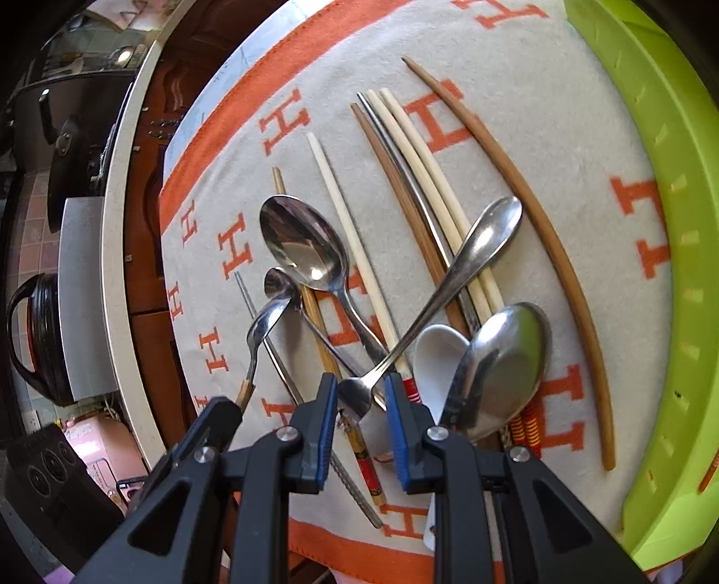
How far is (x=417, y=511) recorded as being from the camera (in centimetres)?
14.0

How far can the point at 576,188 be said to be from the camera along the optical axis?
7.9 cm

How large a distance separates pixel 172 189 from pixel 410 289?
364mm

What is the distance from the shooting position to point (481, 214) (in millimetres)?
104

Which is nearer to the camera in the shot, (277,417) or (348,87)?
(348,87)

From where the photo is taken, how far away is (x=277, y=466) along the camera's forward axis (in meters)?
0.065

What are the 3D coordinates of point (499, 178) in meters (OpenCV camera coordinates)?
(0.060, -0.057, 0.098)

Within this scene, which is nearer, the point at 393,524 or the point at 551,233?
the point at 551,233

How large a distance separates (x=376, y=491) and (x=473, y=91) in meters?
0.236

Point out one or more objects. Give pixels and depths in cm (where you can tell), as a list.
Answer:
- chopsticks (426, 180): 11.2 cm
- fork (449, 279): 11.0 cm
- lime-green tray (673, 225)

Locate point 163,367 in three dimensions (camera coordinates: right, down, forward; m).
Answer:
(-0.310, 0.091, 0.346)

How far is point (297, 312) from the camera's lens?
171 mm

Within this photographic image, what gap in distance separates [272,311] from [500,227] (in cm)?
13.2

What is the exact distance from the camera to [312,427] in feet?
0.283

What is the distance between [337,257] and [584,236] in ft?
0.387

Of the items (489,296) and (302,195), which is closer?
(489,296)

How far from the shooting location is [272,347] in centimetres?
19.0

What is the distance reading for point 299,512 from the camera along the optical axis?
215 millimetres
